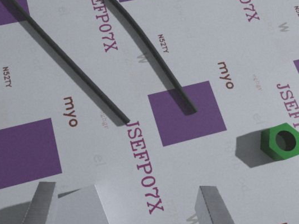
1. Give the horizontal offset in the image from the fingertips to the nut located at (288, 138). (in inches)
right 6.5
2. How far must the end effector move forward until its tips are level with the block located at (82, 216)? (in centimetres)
5.4
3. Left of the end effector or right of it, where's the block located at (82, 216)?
left
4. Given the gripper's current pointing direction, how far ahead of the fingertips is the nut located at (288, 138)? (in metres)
0.137
